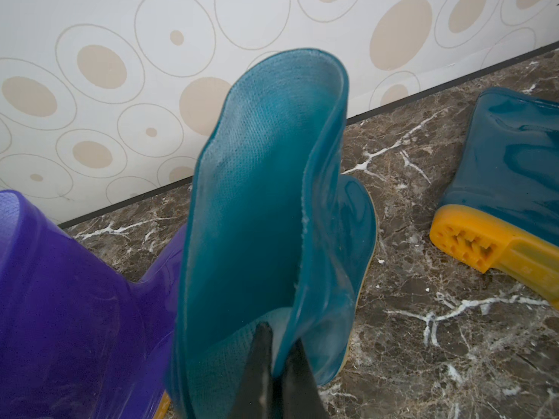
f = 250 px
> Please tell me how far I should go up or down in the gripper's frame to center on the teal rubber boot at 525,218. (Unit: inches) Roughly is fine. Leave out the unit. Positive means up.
-2
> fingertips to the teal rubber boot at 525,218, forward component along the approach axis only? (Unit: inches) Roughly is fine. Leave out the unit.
6
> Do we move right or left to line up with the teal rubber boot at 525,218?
right
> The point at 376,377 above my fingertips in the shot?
no
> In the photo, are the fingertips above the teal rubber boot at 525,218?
no
